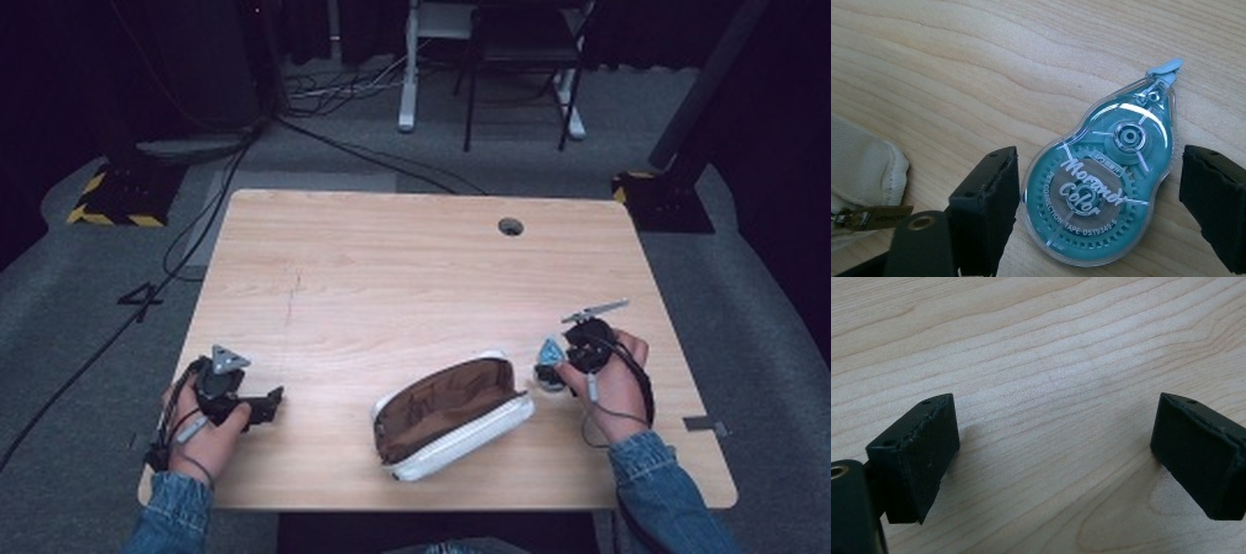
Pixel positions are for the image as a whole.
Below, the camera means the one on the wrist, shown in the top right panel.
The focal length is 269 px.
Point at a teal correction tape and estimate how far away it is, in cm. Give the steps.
Location: (1102, 196)
Endpoints: (1036, 241), (1175, 123)
Size in pixels = sqrt((1175 - 1036)**2 + (241 - 123)**2) = 182 px
Actual size ~ 7.4 cm
Depth = focal length * actual size / size in pixels = 269 * 7.4 / 182 = 10.9 cm
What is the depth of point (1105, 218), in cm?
10.2
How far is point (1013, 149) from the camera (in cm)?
10.5
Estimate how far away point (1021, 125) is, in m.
0.12
